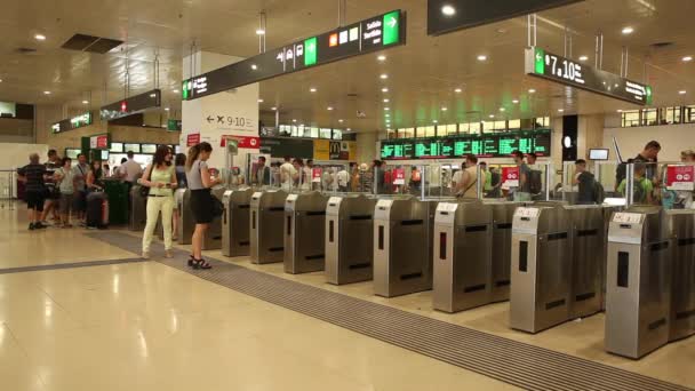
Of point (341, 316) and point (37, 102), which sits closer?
point (341, 316)

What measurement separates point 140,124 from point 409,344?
2232 centimetres

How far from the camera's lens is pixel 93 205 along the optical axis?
36.0 feet

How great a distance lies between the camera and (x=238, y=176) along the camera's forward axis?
9938mm

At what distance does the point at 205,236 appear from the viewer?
852cm

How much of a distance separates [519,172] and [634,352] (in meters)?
2.33

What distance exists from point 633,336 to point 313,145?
61.8 ft

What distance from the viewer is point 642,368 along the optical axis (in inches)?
138

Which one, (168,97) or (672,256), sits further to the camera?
(168,97)

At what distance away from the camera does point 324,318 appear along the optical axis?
14.8ft

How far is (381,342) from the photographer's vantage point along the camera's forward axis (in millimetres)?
3887

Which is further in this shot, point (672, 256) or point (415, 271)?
point (415, 271)

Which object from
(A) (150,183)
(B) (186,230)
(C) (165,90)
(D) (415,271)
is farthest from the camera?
(C) (165,90)

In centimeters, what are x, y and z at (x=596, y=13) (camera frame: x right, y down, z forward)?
(366, -268, 772)

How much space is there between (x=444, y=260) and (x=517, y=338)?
1.02m

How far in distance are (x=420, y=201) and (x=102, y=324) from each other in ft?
10.7

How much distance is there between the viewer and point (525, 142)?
2012cm

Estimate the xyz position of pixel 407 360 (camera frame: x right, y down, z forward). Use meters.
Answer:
(0.40, 1.10, 3.49)

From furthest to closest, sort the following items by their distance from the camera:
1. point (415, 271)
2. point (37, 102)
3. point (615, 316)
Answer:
1. point (37, 102)
2. point (415, 271)
3. point (615, 316)

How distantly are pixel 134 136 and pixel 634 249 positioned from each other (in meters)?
22.9

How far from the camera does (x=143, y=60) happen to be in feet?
38.2

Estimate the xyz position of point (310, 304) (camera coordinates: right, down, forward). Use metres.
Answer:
(-0.35, 1.03, 4.96)

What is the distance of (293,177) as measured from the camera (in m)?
7.90
